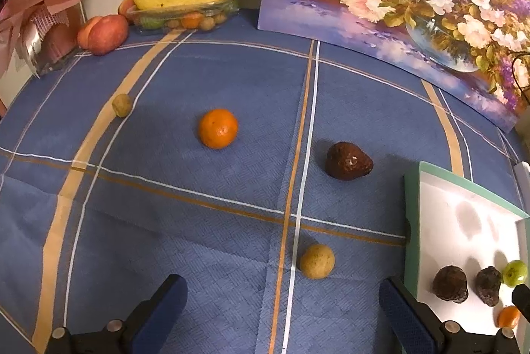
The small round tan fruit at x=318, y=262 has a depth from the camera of 16 cm.
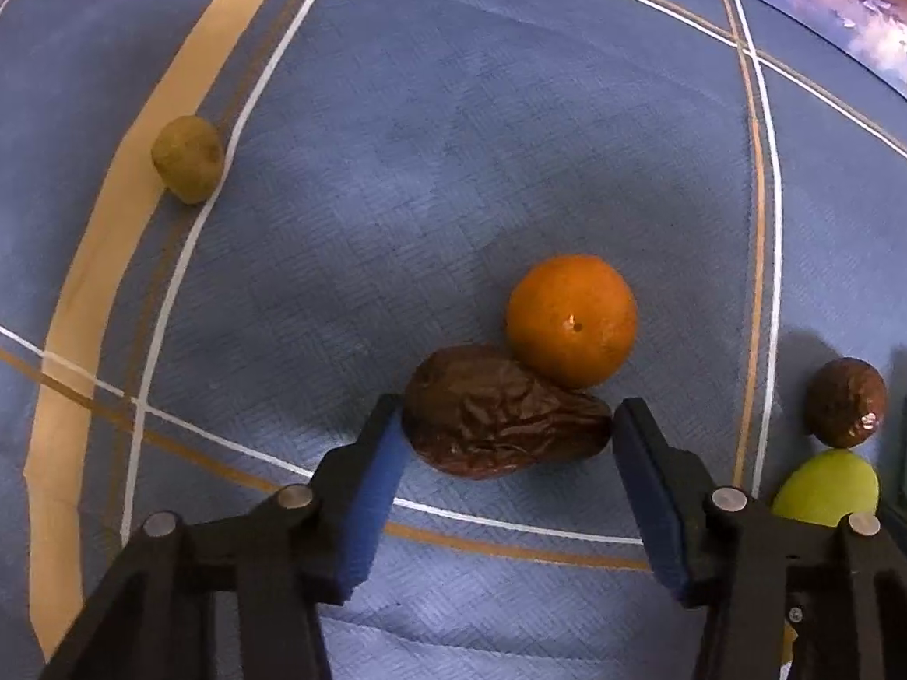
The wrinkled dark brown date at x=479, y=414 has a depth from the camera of 10 cm.
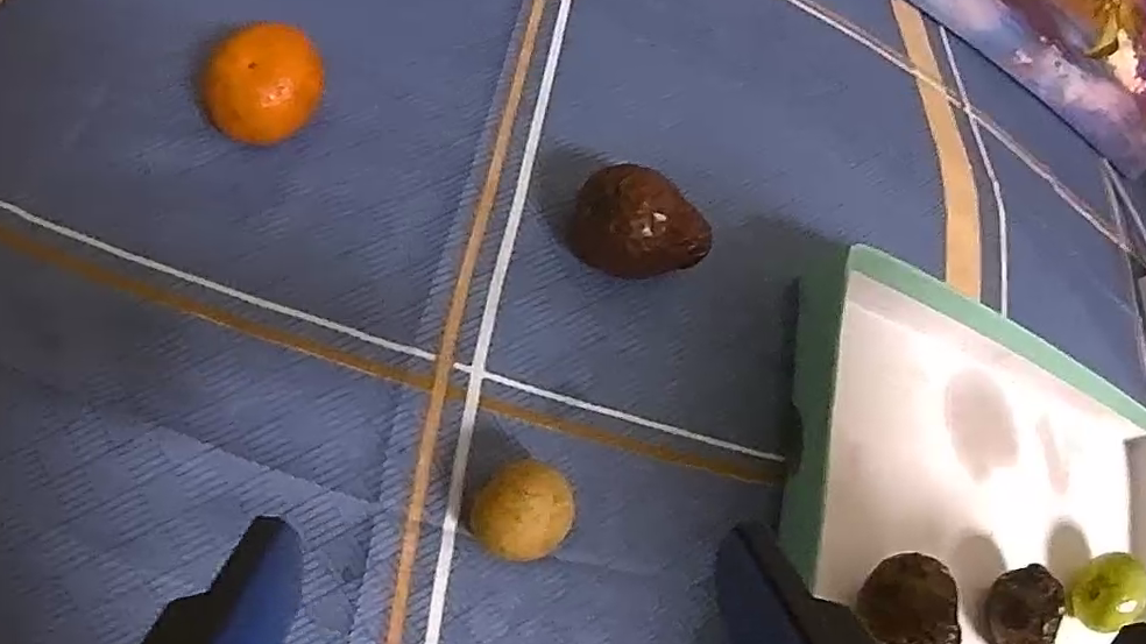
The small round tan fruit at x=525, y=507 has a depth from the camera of 17 cm.
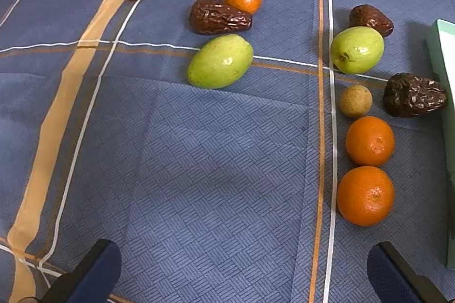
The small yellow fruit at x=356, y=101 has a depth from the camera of 20 cm.
